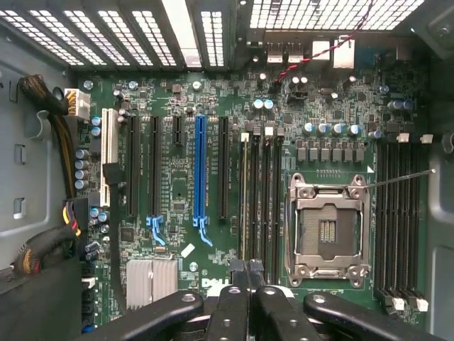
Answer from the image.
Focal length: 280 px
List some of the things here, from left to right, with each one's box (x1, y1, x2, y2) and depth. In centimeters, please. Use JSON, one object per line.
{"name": "green computer motherboard", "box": [79, 63, 428, 325], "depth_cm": 24.5}
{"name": "blue capacitor", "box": [89, 207, 100, 218], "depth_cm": 24.8}
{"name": "blue capacitor", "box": [91, 126, 101, 137], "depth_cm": 24.8}
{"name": "blue capacitor", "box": [92, 116, 101, 126], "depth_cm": 24.8}
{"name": "white expansion slot", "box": [100, 109, 119, 207], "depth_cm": 24.1}
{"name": "black memory slot", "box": [126, 116, 140, 217], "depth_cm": 24.6}
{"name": "black memory slot", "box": [148, 116, 162, 217], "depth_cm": 24.9}
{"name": "black expansion slot", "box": [172, 115, 184, 146], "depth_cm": 24.7}
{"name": "blue expansion slot", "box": [193, 115, 213, 247], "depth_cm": 24.5}
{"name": "black memory slot", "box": [218, 117, 229, 220], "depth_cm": 24.6}
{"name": "black memory slot", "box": [248, 136, 260, 259], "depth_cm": 25.1}
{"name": "black memory slot", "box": [260, 139, 271, 281], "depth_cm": 25.2}
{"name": "black memory slot", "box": [270, 136, 283, 285], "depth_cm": 25.0}
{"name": "blue capacitor", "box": [303, 122, 314, 135], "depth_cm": 24.6}
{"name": "blue capacitor", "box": [317, 123, 328, 135], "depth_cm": 24.6}
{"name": "blue capacitor", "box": [348, 124, 361, 137], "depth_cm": 24.6}
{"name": "blue capacitor", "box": [368, 130, 382, 139], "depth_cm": 24.5}
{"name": "black memory slot", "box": [375, 144, 387, 291], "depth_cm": 25.0}
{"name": "black memory slot", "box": [386, 144, 399, 293], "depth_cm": 24.9}
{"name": "black memory slot", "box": [409, 146, 421, 291], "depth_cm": 25.0}

